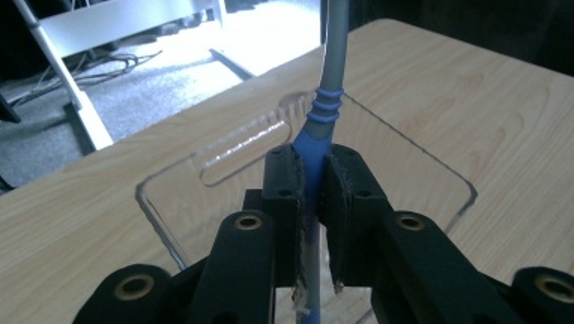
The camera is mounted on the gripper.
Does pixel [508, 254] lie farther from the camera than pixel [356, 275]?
yes
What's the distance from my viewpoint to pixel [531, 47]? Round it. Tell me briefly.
110 centimeters, roughly.
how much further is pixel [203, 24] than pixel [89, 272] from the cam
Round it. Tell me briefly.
Close to 175 centimeters.
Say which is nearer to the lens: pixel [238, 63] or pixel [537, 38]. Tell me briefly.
The closer one is pixel [537, 38].
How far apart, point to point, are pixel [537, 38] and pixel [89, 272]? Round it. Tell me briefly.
They're about 137 centimeters apart.
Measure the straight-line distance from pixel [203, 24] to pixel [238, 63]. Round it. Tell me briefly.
Straight line: 61 centimeters.
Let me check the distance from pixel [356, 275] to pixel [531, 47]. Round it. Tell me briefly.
approx 135 centimeters
